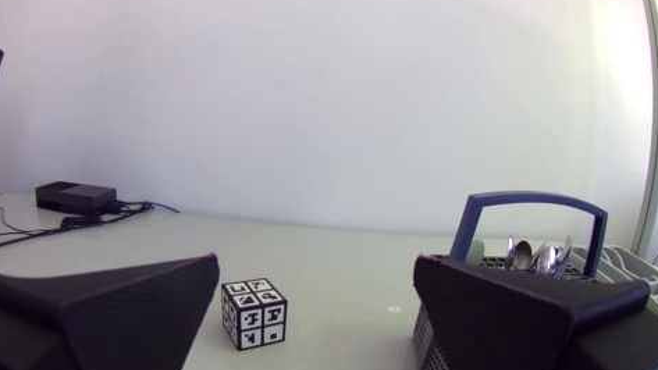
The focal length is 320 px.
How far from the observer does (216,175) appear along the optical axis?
0.776 metres

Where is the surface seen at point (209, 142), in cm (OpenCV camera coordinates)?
(-30.5, -10.9, 76.0)

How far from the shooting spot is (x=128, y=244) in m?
0.528

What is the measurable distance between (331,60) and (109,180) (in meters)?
0.712

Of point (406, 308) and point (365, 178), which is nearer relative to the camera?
point (406, 308)

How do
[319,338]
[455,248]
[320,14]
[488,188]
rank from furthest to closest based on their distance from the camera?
[488,188] → [320,14] → [319,338] → [455,248]

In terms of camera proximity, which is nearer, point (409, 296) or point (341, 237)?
point (409, 296)

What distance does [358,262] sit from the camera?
61.1cm

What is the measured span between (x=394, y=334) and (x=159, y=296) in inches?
14.97

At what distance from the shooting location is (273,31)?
72.1cm

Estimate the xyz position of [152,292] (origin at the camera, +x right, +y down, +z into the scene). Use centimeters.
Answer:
(-4.1, 2.5, 6.3)

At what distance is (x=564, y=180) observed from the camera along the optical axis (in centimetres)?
84.2

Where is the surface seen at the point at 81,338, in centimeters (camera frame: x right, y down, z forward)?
(-4.5, 2.8, 3.9)

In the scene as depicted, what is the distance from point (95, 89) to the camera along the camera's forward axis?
710 millimetres

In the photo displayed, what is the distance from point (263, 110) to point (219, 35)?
0.238 metres

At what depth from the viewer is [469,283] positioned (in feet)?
0.239

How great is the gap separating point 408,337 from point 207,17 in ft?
2.743

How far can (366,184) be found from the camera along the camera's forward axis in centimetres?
80.5

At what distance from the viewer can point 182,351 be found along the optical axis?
0.073 m

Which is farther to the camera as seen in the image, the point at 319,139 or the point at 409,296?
the point at 319,139

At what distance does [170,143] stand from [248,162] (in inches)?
8.74

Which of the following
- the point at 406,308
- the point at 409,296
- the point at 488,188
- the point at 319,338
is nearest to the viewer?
the point at 319,338

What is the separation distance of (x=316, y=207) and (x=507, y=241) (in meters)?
0.567
